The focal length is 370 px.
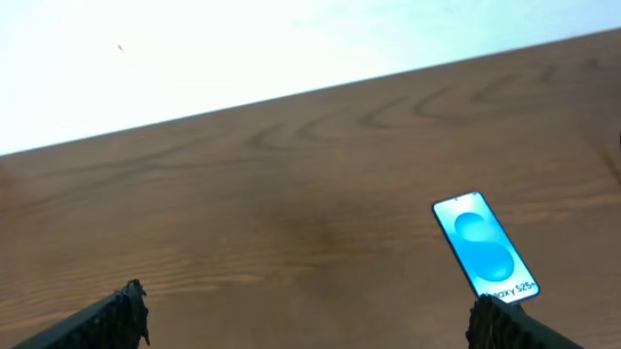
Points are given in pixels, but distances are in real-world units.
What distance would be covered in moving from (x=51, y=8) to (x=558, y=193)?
2.494 feet

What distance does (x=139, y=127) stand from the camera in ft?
2.316

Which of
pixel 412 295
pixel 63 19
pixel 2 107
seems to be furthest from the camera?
pixel 2 107

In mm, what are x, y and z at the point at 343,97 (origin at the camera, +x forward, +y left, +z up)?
(692, -60, 142)

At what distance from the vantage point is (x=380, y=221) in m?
0.537

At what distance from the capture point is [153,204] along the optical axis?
0.599 m

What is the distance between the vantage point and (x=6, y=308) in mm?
519

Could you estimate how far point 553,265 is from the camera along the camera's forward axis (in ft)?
1.557

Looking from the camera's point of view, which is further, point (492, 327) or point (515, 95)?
point (515, 95)

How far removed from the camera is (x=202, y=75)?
642 millimetres

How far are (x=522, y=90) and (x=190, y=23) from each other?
0.568m

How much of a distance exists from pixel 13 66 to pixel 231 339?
0.526 m

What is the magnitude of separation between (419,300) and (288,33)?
0.450 m

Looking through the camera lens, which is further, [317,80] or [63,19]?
[317,80]

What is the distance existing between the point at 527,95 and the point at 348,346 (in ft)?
1.703

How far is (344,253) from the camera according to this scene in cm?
51.5

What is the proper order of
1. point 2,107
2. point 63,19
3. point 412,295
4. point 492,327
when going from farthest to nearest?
point 2,107, point 63,19, point 412,295, point 492,327

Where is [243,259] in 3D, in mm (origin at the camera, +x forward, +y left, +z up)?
(527, 96, -122)

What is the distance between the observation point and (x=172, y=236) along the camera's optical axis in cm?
56.1

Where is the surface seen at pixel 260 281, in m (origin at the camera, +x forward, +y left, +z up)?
(0.505, 0.068, -0.147)

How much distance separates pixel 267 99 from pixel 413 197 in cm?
33.4

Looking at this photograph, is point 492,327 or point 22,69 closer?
point 492,327

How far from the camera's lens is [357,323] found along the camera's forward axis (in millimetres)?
460
